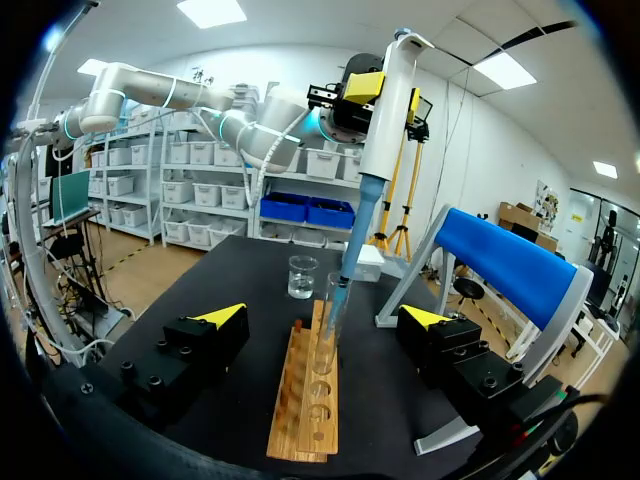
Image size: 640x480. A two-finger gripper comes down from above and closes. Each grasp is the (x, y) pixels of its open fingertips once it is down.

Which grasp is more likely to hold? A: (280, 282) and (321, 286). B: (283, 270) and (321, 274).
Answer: B

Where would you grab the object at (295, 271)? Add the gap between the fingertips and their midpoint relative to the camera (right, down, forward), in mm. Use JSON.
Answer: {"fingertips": [[283, 270], [321, 275]], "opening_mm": 87, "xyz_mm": [-49, 87, 473]}

